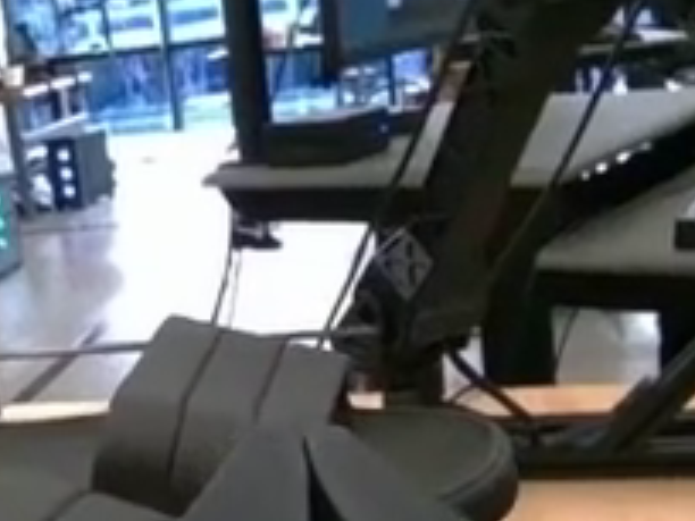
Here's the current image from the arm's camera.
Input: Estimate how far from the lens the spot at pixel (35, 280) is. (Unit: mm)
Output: 4945
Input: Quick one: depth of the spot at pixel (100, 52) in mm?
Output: 5718
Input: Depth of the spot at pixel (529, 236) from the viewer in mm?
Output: 1158
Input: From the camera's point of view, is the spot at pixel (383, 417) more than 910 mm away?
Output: nope
